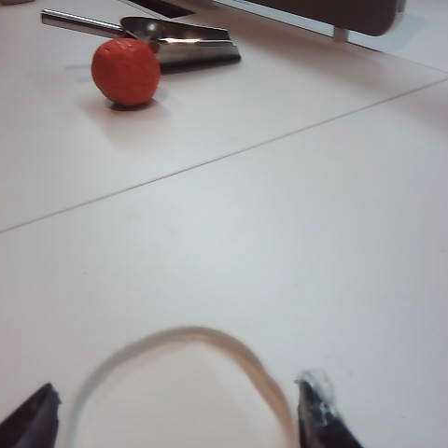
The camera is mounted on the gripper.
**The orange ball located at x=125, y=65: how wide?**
about 73 mm

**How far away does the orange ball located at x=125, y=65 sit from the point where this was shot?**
about 450 mm

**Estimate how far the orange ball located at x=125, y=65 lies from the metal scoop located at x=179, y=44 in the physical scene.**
about 139 mm

